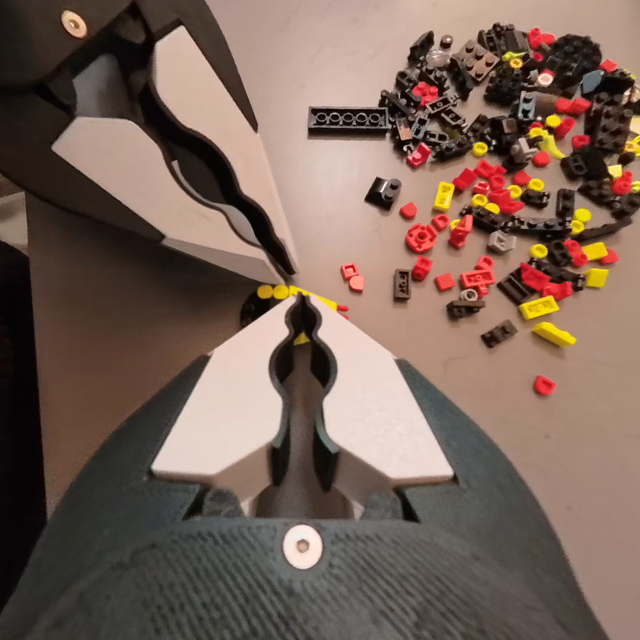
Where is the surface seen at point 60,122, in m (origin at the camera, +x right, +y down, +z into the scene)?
(-0.080, -0.061, 0.095)

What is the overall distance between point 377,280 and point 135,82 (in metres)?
0.135

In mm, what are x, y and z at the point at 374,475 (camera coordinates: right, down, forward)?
(11, 32, 66)

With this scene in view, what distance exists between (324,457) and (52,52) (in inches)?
5.30

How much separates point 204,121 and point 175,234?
44 millimetres

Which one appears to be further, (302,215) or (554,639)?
(302,215)

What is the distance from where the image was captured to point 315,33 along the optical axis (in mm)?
222

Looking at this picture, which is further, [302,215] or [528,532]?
[302,215]

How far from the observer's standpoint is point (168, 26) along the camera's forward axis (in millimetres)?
109

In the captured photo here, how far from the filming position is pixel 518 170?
0.197 metres

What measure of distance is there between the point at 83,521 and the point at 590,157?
0.887 feet

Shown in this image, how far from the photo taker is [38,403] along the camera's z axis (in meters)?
0.156

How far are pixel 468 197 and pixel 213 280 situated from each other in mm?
153

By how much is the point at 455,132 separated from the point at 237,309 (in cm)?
16.6

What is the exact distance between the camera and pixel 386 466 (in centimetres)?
6.6

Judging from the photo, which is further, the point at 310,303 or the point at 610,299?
the point at 610,299

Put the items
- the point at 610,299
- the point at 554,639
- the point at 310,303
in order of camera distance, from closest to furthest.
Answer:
1. the point at 554,639
2. the point at 310,303
3. the point at 610,299

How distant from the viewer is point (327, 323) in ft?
0.366

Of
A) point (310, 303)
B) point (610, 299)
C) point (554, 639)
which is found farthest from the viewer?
point (610, 299)

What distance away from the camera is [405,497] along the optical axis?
2.40 inches

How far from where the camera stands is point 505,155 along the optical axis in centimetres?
19.9

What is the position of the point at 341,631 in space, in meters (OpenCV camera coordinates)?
(0.003, 0.040, 0.041)

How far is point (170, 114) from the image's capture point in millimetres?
113
